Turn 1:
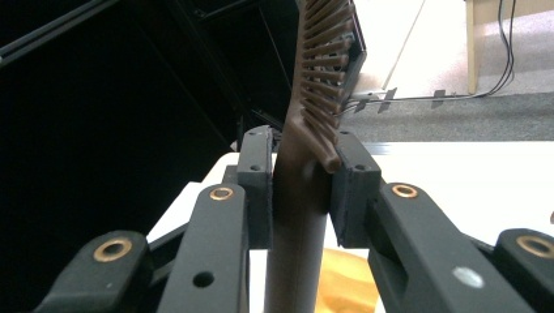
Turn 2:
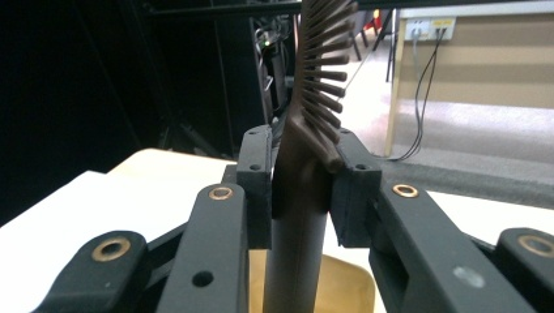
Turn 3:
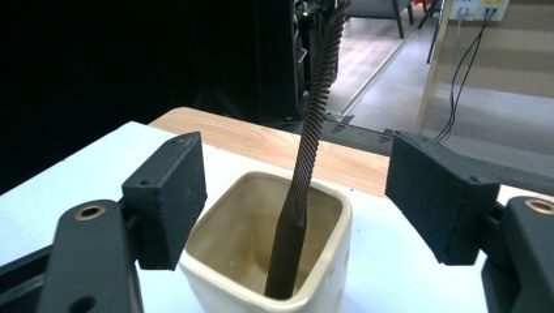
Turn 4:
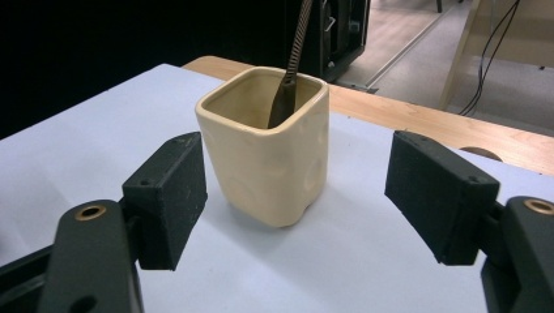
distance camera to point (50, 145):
15.5 inches.
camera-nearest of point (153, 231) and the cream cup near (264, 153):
Point (153, 231).
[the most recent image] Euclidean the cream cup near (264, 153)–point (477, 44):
52.8 inches.
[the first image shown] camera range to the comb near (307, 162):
3.3 inches.
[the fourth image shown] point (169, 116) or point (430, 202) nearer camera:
Point (430, 202).
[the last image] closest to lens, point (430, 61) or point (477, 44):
Point (477, 44).
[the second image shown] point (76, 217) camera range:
13.7 inches.
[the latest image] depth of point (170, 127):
15.7 inches.
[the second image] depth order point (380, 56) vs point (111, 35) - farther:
Point (380, 56).
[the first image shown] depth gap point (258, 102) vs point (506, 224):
46.5 inches.
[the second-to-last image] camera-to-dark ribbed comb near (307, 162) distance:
5.8 inches.
